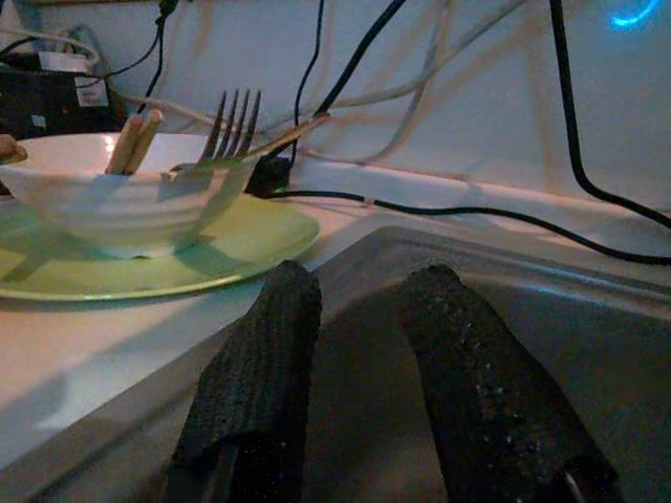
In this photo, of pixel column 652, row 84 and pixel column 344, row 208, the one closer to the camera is pixel column 652, row 84.
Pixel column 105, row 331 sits 21 cm from the camera.
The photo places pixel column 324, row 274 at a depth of 28 cm.
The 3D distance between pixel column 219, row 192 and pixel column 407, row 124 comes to 21 cm.
